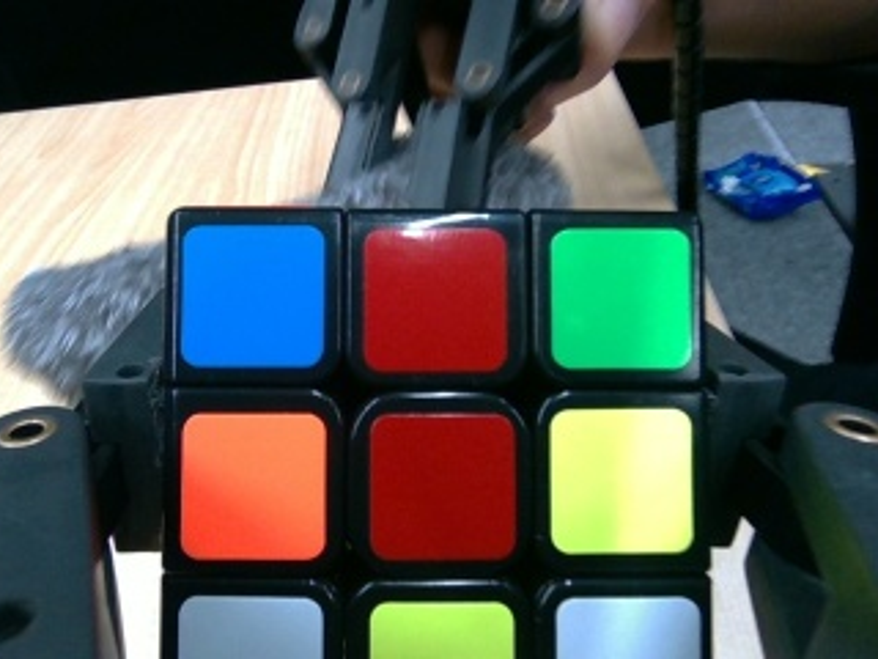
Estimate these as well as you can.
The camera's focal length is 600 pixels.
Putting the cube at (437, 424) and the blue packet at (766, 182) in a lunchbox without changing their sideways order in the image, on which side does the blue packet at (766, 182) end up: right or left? right
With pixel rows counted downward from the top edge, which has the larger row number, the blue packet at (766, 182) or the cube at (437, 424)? the cube
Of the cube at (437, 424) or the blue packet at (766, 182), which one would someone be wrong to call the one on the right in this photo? the cube
